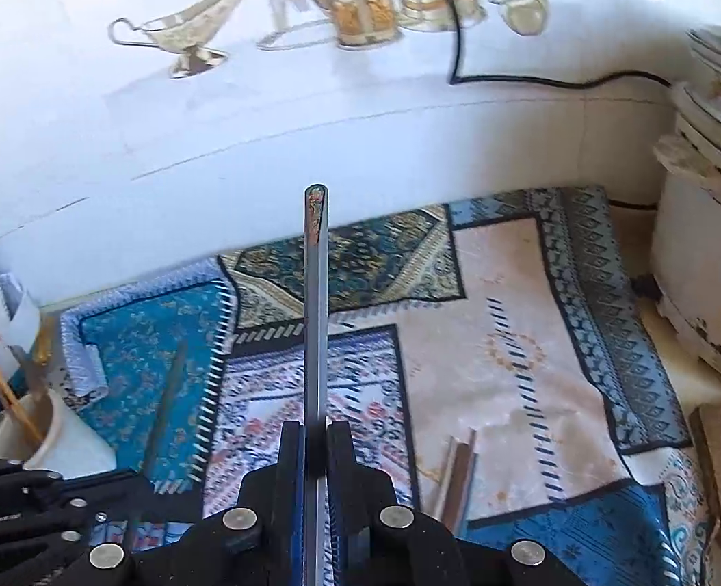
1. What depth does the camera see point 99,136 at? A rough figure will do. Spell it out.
Thirty-four centimetres
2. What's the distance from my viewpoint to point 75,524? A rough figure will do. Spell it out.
Twelve centimetres
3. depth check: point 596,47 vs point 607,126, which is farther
Point 607,126
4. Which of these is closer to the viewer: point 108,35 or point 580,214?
Point 108,35
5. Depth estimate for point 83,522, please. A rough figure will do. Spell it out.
Thirteen centimetres
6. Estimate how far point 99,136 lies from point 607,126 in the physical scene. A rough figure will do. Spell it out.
Fifty-one centimetres
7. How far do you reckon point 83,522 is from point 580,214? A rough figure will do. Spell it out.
Forty-seven centimetres
